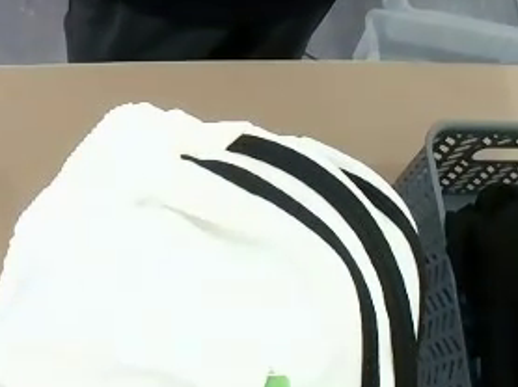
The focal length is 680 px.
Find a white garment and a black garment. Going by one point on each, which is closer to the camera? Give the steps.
White garment: pixel (159, 287), depth ≈ 15.1 cm
Black garment: pixel (105, 30), depth ≈ 77.9 cm
Compare the depths: 15.1 < 77.9
Closer: white garment
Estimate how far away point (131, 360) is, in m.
0.138
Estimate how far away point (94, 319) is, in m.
0.146
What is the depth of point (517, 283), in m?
0.382
